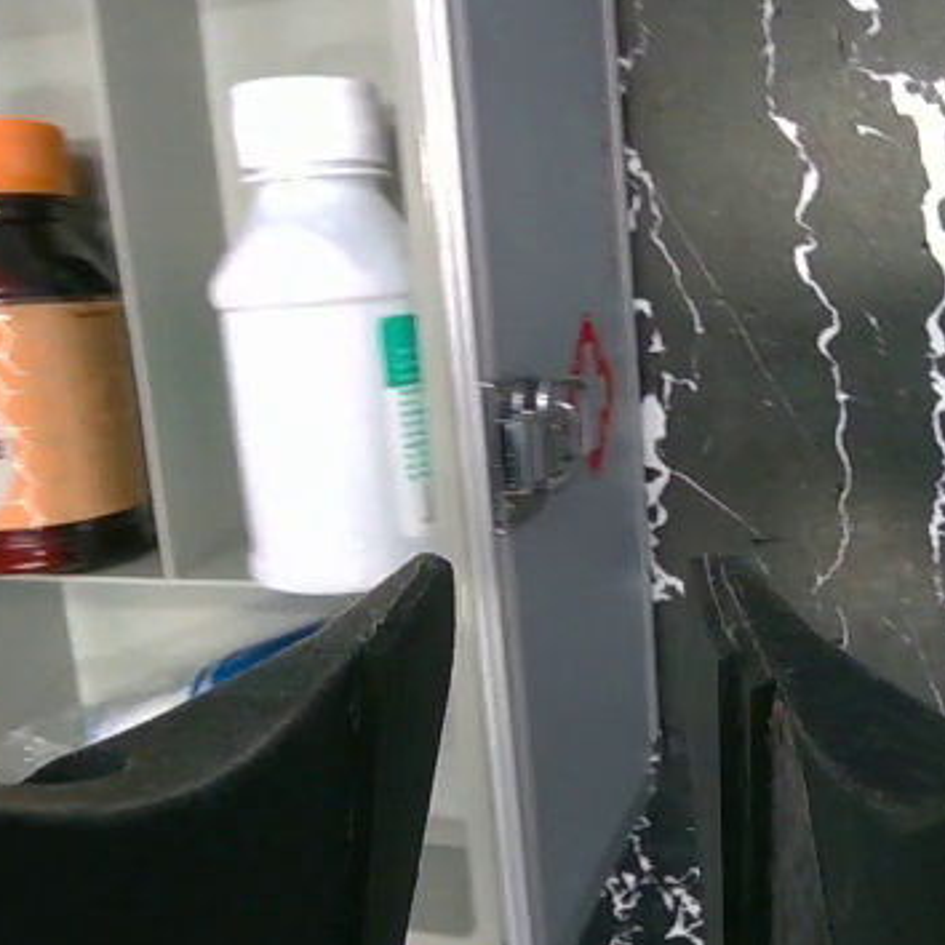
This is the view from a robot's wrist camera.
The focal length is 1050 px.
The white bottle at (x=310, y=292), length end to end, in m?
About 0.10 m.
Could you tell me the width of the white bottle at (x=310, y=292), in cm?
It measures about 4 cm.
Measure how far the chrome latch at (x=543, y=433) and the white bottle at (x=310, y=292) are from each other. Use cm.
Looks like 5 cm.
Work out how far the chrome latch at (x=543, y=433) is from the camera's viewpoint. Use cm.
I'd estimate 21 cm.
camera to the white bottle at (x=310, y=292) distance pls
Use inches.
Approximately 8 in.
